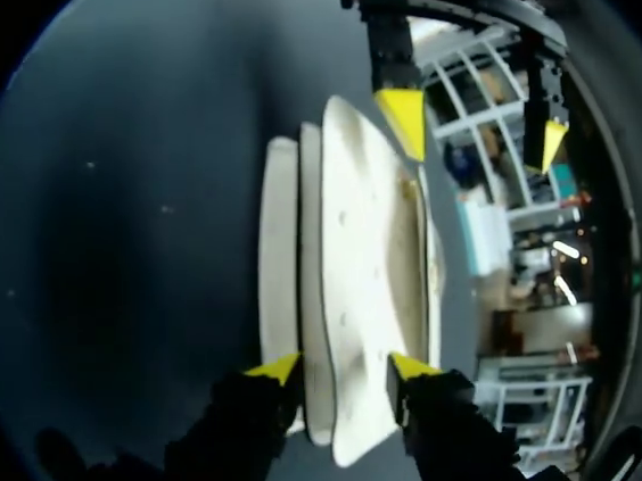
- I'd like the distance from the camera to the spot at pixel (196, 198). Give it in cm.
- Approx. 12.3cm
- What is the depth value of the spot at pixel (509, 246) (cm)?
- Approx. 129.3cm
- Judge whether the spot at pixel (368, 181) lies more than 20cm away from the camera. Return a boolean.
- False
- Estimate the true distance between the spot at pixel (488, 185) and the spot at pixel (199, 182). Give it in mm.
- Approx. 3037mm
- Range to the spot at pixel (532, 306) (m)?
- Approx. 3.035m
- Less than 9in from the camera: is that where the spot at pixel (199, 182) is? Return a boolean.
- True
